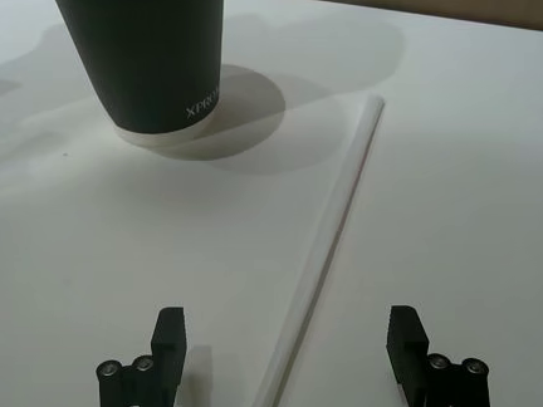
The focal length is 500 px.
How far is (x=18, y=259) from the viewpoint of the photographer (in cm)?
21.7

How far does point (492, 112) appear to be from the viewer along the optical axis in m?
0.294

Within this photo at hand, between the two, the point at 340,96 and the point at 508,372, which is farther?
the point at 340,96

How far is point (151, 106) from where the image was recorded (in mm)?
244

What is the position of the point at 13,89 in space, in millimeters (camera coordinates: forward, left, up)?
(308, 164, 72)

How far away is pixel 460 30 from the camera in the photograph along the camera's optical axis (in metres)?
0.355

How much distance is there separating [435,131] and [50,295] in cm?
21.7

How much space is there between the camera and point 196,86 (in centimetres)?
24.5

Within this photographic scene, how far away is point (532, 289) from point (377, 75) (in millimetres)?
165

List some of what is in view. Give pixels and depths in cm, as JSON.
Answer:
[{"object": "straw", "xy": [336, 212], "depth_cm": 23.9}, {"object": "cup", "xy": [143, 35], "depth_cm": 21.1}, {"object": "bench", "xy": [531, 161], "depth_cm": 26.7}]

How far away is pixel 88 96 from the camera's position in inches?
11.92

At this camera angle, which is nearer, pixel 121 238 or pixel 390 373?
pixel 390 373

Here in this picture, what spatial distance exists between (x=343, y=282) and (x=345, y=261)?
0.035ft

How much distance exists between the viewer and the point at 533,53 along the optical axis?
1.101 feet

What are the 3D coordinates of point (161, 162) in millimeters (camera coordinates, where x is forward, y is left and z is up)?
(262, 59, 22)

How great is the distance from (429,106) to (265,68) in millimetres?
106

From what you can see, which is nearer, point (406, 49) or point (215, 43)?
point (215, 43)

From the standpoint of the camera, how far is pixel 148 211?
238 millimetres
